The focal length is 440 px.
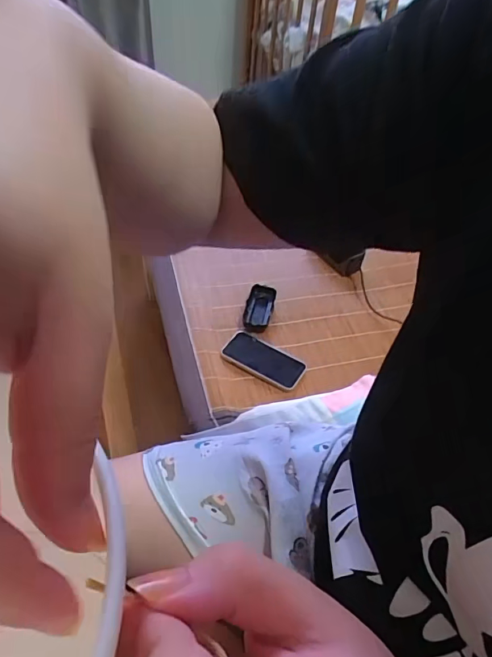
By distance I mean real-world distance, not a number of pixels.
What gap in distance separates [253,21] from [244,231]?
1847mm

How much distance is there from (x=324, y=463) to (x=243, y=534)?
11.9 centimetres

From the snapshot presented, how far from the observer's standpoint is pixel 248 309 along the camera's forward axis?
87.0 cm

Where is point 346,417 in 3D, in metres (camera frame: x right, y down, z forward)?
(0.148, 0.131, 0.627)

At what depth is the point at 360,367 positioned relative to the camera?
792 millimetres

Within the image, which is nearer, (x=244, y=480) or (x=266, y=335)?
(x=244, y=480)

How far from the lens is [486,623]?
23.4cm

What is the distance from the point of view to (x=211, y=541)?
1.438 ft

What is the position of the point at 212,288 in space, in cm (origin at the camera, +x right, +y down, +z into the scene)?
(-6.5, -7.2, 87.7)

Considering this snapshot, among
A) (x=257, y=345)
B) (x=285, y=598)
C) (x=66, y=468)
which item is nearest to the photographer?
(x=66, y=468)

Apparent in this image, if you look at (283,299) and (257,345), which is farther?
(283,299)

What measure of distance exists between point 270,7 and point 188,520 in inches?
76.97

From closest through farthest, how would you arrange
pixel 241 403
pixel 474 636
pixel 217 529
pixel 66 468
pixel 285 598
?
pixel 66 468 → pixel 285 598 → pixel 474 636 → pixel 217 529 → pixel 241 403

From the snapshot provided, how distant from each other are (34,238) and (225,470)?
0.43m

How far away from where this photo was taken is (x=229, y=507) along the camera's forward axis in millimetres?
449

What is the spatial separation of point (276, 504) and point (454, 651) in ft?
0.66

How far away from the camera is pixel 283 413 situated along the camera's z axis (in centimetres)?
63.1

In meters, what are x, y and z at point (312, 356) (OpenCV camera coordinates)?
(0.123, 0.054, 0.810)

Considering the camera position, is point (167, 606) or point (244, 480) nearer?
point (167, 606)

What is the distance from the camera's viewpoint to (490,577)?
0.772 feet

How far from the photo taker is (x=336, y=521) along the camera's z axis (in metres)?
0.38

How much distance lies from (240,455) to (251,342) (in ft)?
1.15

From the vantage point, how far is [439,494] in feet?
1.39
